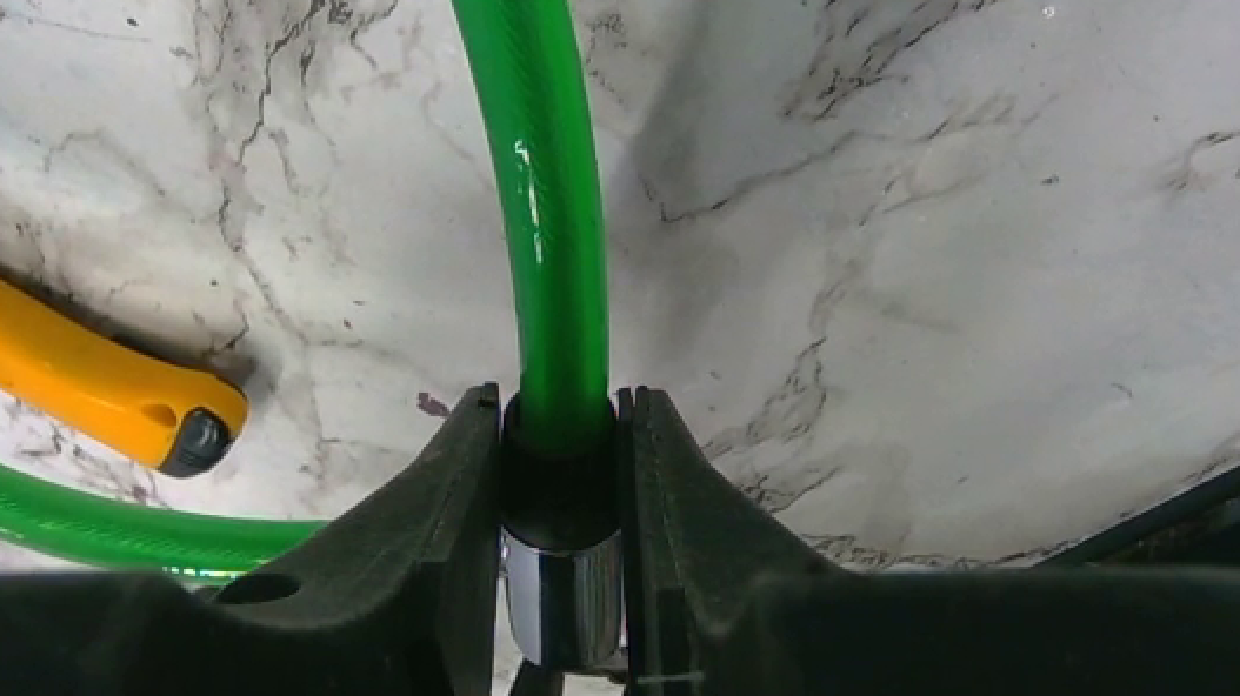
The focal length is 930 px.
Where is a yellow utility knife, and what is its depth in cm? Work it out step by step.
Pixel: (168, 415)
Edge pixels: (15, 393), (53, 310)
Apparent span = sqrt((53 - 15)**2 + (393 - 310)**2) = 91 px
Physical span ~ 2.2 cm
Depth = focal length * physical span / apparent span = 930 * 2.2 / 91 = 22.5 cm
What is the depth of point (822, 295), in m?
0.172
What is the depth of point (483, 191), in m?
0.173
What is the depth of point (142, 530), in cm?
15.6
